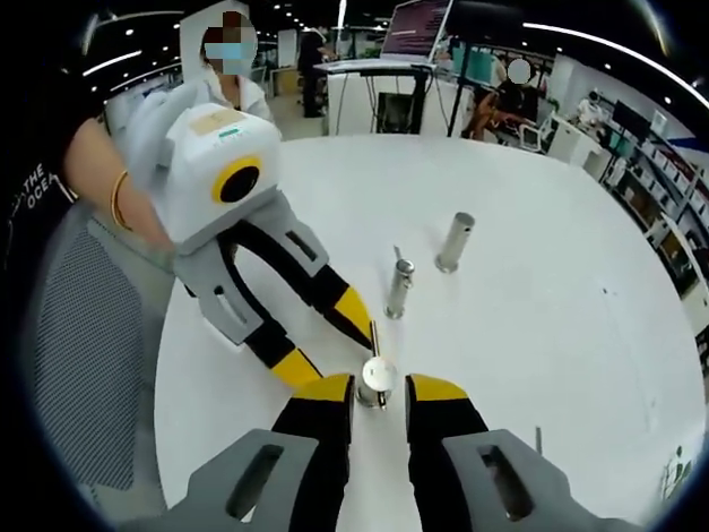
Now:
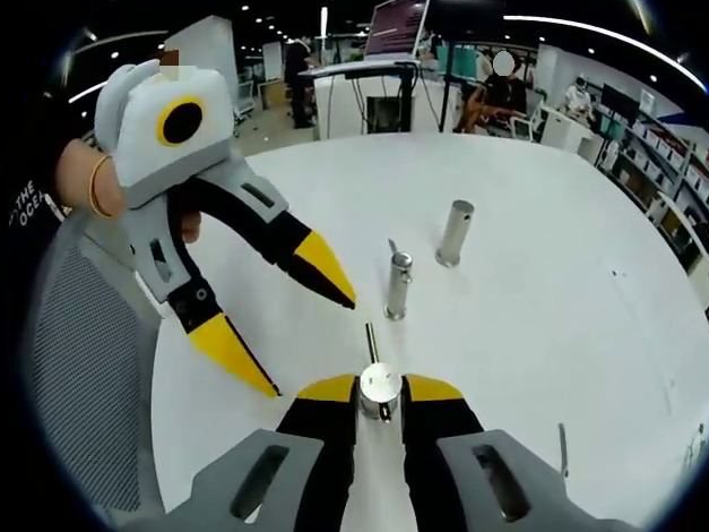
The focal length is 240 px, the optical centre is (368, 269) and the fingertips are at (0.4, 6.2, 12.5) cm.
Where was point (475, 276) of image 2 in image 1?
[472, 282]
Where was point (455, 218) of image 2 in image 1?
[456, 229]
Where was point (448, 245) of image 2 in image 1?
[448, 252]
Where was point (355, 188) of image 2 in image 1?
[363, 189]
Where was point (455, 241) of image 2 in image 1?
[454, 250]
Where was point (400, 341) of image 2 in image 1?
[398, 337]
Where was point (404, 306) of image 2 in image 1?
[402, 306]
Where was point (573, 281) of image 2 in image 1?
[565, 295]
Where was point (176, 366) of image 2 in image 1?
[186, 350]
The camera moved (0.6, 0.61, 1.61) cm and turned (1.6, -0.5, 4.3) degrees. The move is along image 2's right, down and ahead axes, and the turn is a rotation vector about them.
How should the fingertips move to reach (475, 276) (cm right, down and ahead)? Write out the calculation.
Match in image 1: (472, 282)
Lens distortion: small
Without the rotation = (472, 282) rotated by (-1.6, 0.5, -4.3) degrees = (476, 281)
Parallax in y = 281 - 276 = 5 px, too small to triangulate
Estimated depth ≈ 21.7 cm
Right of the camera ≈ 10.4 cm
Down from the camera ≈ 0.7 cm
Offset = (right, down, depth) - fingertips = (10.4, 0.7, 21.7) - (0.4, 6.2, 12.5) = (10.0, -5.5, 9.2) cm
Between the fingers? no
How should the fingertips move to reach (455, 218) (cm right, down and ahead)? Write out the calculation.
Match in image 1: (456, 229)
Lens distortion: small
Without the rotation = (456, 229) rotated by (-1.6, 0.5, -4.3) degrees = (455, 229)
Parallax in y = 229 - 218 = 11 px
Pixels from centre = 229 - 269 = -40 px
Depth = (focal length · move down - pixels from centre · move ahead) / parallax = (240 · 0.61 - (-40) · 1.61) / 11 = (146.4 - (-64.4)) / 11 = 210.8 / 11 = 19.2 cm
Right of the camera ≈ 7.4 cm
Down from the camera ≈ -4.3 cm
Offset = (right, down, depth) - fingertips = (7.4, -4.3, 19.2) - (0.4, 6.2, 12.5) = (7.0, -10.5, 6.7) cm
Between the fingers? no
